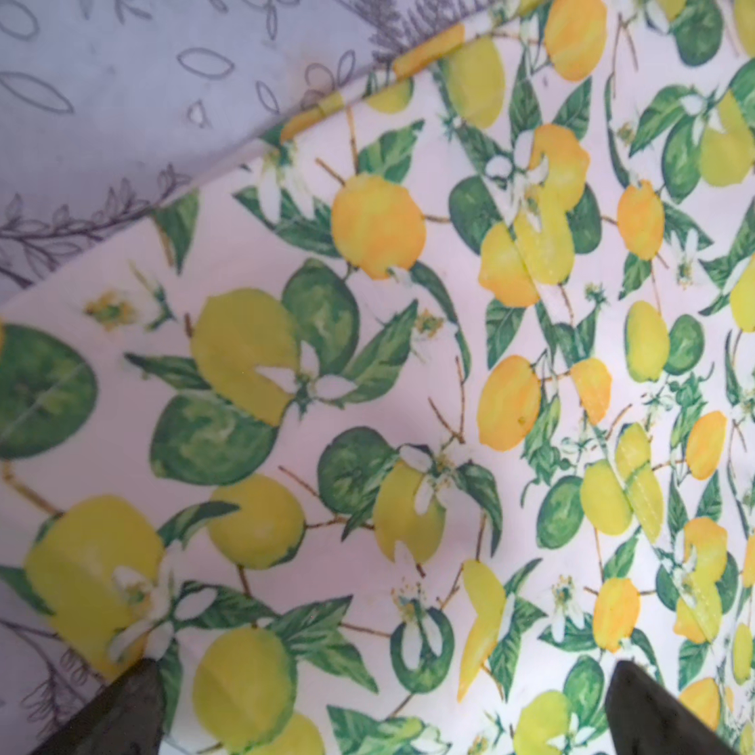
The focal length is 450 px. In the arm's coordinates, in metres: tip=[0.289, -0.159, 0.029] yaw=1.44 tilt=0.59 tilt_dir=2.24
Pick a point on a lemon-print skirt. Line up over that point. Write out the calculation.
Lemon-print skirt: pixel (525, 392)
Spot straight below the gripper: (345, 633)
Gap right in the picture ≈ 0.054 m
Gap up in the picture ≈ 0.057 m
Picture right, in the arm's axes = (cos(yaw), sin(yaw)) = (cos(1.44), sin(1.44)) = (0.130, 0.991)
Picture up, in the arm's axes = (-sin(yaw), cos(yaw)) = (-0.991, 0.130)
Move = gap right × picture right + gap up × picture up = 0.054 × (0.130, 0.991) + 0.057 × (-0.991, 0.130) = (-0.049, 0.061) m
Goal = tip + move = (0.289, -0.159) + (-0.049, 0.061) = (0.240, -0.098) m
Distance to move = √((-0.049)² + 0.061²) = 0.078 m
Lined up before moving (within 0.02 m)? 0.078 ≥ 0.02, so no
